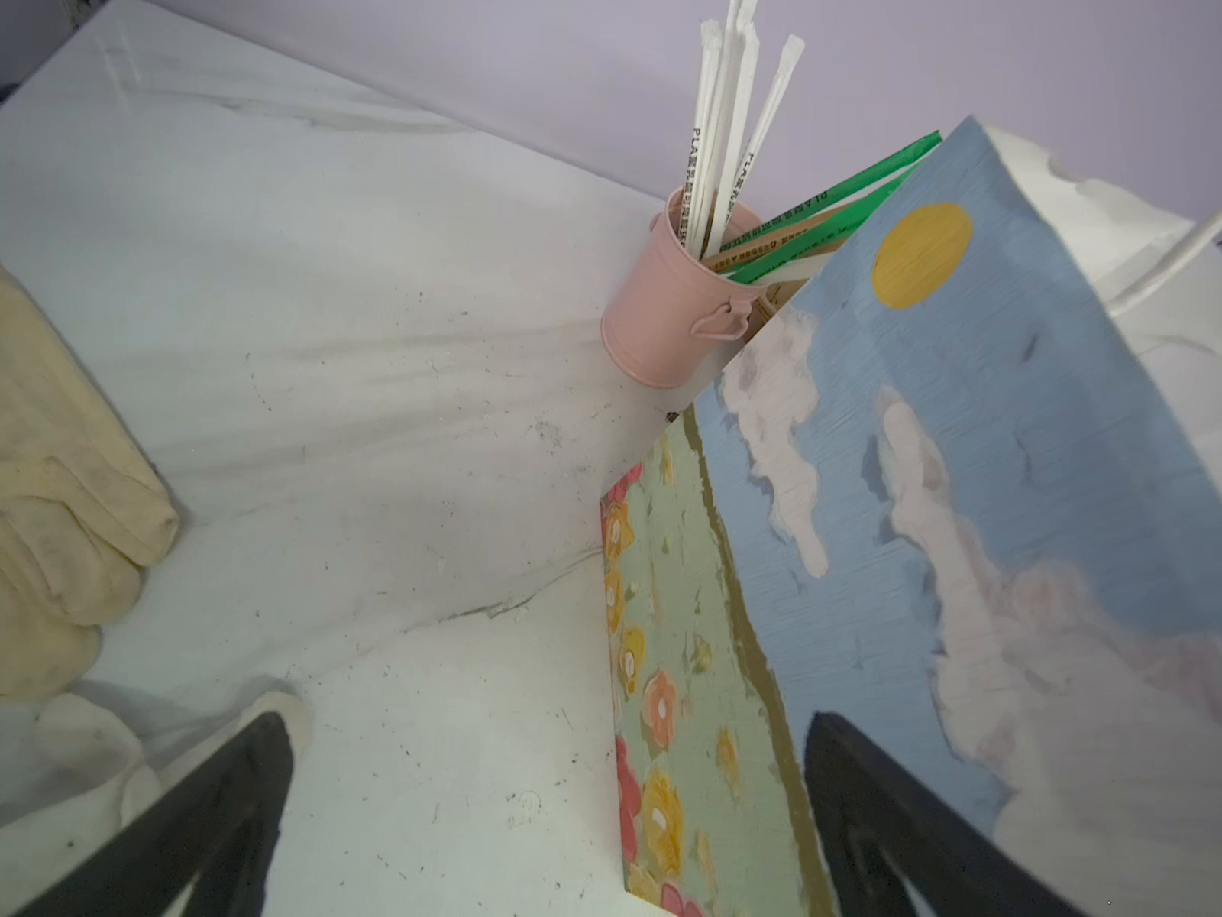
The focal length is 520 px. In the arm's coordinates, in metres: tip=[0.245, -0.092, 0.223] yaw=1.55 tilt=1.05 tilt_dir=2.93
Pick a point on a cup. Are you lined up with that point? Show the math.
Cup: at (677, 310)
Where the gripper would land, going straight down: (418, 778)
Gap right in the image ~ 0.138 m
Gap up in the image ~ 0.266 m
Image right, in the arm's axes = (cos(yaw), sin(yaw)) = (cos(1.55), sin(1.55)) = (0.021, 1.000)
Image up, in the arm's axes = (-sin(yaw), cos(yaw)) = (-1.000, 0.021)
Move = gap right * image right + gap up * image up = 0.138 * (0.021, 1.000) + 0.266 * (-1.000, 0.021) = (-0.263, 0.144) m
New position = tip + move = (0.245, -0.092) + (-0.263, 0.144) = (-0.018, 0.052) m
Distance to move = sqrt((-0.263)**2 + 0.144**2) = 0.300 m
Lined up (within 0.02 m)? 0.300 >= 0.02, so no
